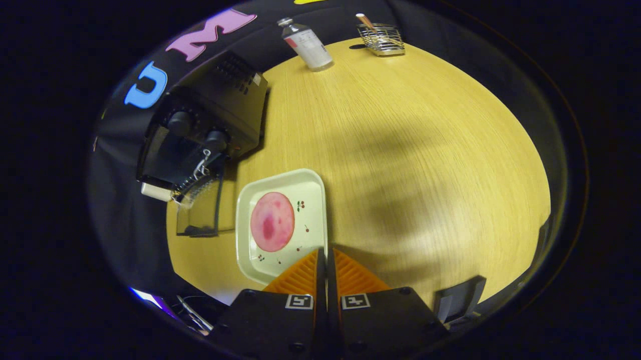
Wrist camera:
In this image, the depth of the surface at (269, 180) is roughly 20 centimeters.
Between the wooden table seen at (410, 160) and the surface at (235, 154), the lens is nearest to the wooden table seen at (410, 160).
Looking through the camera, the cream square plate seen at (305, 184) is about 19 centimeters away.
Going straight from the wooden table seen at (410, 160) to the cream square plate seen at (305, 184) covers 12 centimeters.
The camera sees the surface at (356, 185) at a depth of 17 centimeters.
Along the camera's viewing axis, the surface at (246, 243) is 20 centimeters out.
Measured from the camera, the closer of the surface at (269, 83) and the surface at (223, 109) is the surface at (223, 109).
